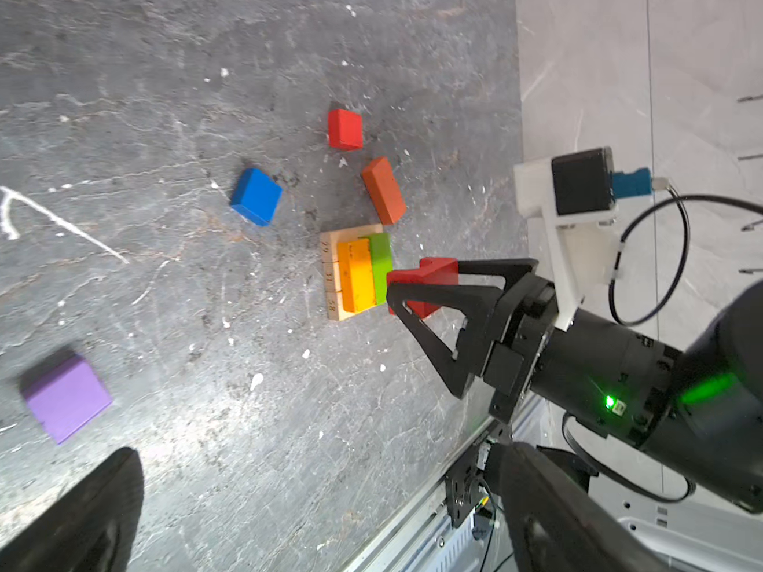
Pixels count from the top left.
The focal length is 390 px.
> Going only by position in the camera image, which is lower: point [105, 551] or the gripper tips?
point [105, 551]
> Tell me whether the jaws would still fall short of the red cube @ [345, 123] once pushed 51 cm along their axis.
no
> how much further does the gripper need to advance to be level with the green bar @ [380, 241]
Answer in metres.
0.266 m
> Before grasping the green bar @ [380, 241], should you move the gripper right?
yes
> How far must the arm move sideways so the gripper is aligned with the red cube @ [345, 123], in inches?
1.0 in right
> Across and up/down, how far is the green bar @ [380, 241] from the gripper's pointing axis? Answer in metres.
0.057 m right, then 0.070 m down
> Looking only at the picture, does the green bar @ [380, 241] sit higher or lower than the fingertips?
higher
